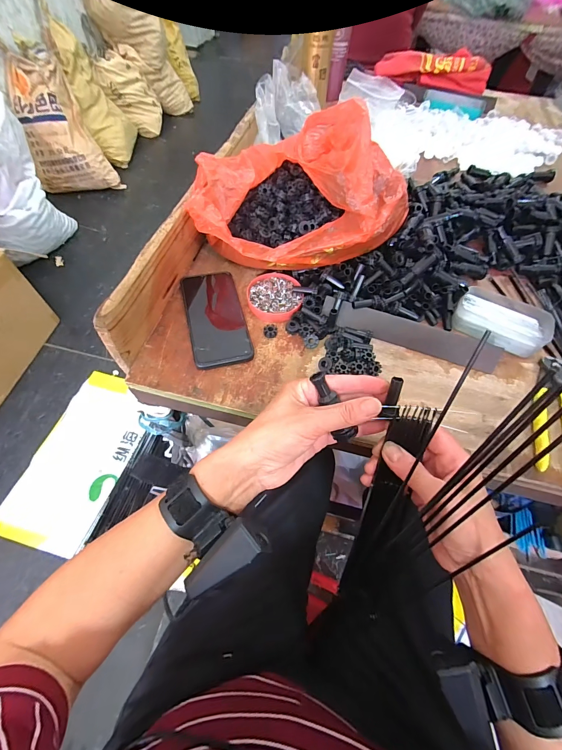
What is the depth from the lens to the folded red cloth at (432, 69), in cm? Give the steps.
Opposite edges: (378, 61), (488, 80)
True span across the view ≈ 30.9 cm
Apparent span = √((488 − 378)² + (80 − 61)²) = 112 px
Focal length ≈ 320 px
Distance from the camera = focal length × true span / apparent span = 320 × 30.9 / 112 = 88.3 cm
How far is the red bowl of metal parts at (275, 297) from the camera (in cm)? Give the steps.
Opposite edges: (246, 297), (302, 297)
True span across the view ≈ 8.3 cm
Apparent span = 302 − 246 = 56 px
Distance from the camera = focal length × true span / apparent span = 320 × 8.3 / 56 = 47.4 cm
